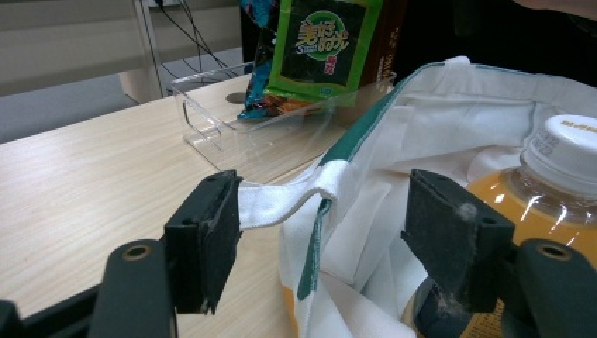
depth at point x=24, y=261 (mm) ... 245
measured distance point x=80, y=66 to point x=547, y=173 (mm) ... 1697
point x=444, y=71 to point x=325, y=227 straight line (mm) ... 179
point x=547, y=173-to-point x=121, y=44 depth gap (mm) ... 1305
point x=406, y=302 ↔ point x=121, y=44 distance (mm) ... 1643
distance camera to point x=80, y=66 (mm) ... 1355
